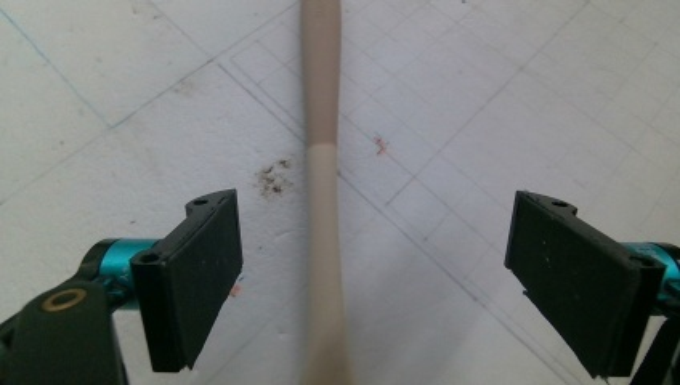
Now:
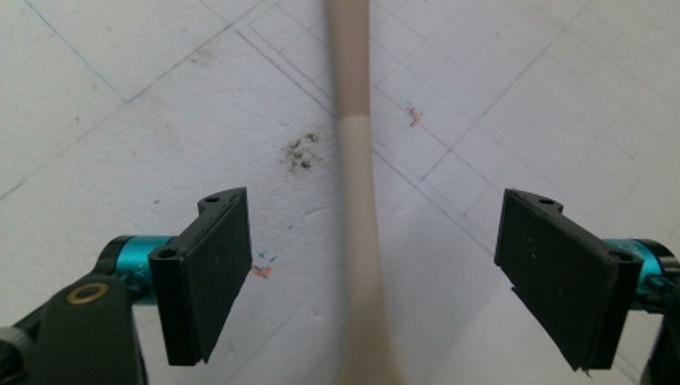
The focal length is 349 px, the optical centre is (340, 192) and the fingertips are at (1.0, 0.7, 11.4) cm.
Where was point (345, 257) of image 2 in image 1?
[309, 278]
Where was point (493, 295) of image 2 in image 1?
[453, 317]
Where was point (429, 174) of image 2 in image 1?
[393, 199]
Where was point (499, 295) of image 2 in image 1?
[461, 317]
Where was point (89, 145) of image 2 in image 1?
[71, 167]
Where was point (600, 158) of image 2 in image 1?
[554, 186]
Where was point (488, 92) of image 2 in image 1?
[450, 124]
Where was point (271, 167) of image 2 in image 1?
[245, 191]
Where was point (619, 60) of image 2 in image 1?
[571, 97]
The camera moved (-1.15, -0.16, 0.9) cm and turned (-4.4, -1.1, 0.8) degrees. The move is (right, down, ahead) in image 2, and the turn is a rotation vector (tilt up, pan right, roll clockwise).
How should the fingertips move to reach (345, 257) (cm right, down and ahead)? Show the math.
Same point in image 1: (309, 278)
Lens distortion: small
Corrected for the turn = (309, 278) rotated by (4.4, 1.1, -0.8) degrees = (317, 250)
Shift in x = 317 - 345 = -28 px
Pixels from centre = 317 - 340 = -23 px
Depth = (focal length * move right - pixels from centre * move ahead) / shift = (349 * (-1.15) - (-23) * 0.9) / (-28) = (-401.35 - (-20.7)) / (-28) = -380.65 / (-28) = 13.6 cm
Right of the camera = (x - centre x) * depth / focal length = (345 - 340) * 13.6 / 349 = 0.2 cm
Down from the camera = (y - centre y) * depth / focal length = (257 - 192) * 13.6 / 349 = 2.5 cm
Offset = (right, down, depth) - fingertips = (0.2, 2.5, 13.6) - (1.0, 0.7, 11.4) = (-0.8, 1.8, 2.2) cm
Would the fingertips close on that exact spot? no
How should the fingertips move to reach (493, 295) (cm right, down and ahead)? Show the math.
Same point in image 1: (453, 317)
Lens distortion: small
Corrected for the turn = (453, 317) rotated by (4.4, 1.1, -0.8) degrees = (459, 287)
Shift in x = 459 - 493 = -34 px
Pixels from centre = 459 - 340 = 119 px
Depth = (focal length * move right - pixels from centre * move ahead) / shift = (349 * (-1.15) - 119 * 0.9) / (-34) = (-401.35 - 107.1) / (-34) = -508.45 / (-34) = 15.0 cm
Right of the camera = (x - centre x) * depth / focal length = (493 - 340) * 15.0 / 349 = 6.6 cm
Down from the camera = (y - centre y) * depth / focal length = (295 - 192) * 15.0 / 349 = 4.4 cm
Offset = (right, down, depth) - fingertips = (6.6, 4.4, 15.0) - (1.0, 0.7, 11.4) = (5.6, 3.7, 3.6) cm
Would the fingertips close on that exact spot? no
